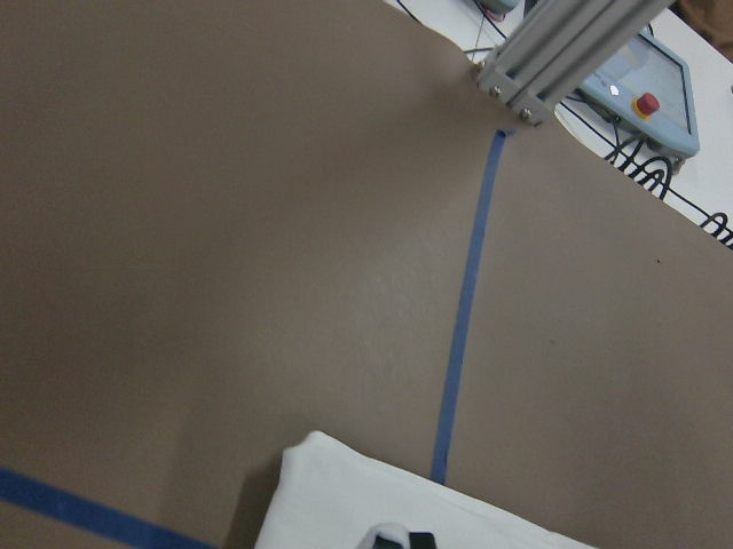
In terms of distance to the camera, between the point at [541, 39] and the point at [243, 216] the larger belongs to the point at [541, 39].
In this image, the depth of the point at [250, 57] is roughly 347 millimetres.
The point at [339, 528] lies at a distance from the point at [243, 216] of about 169 millimetres.
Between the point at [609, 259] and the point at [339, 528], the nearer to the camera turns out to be the point at [339, 528].
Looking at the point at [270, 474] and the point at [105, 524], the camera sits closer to the point at [105, 524].
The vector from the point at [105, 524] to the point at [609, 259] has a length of 399 millimetres.
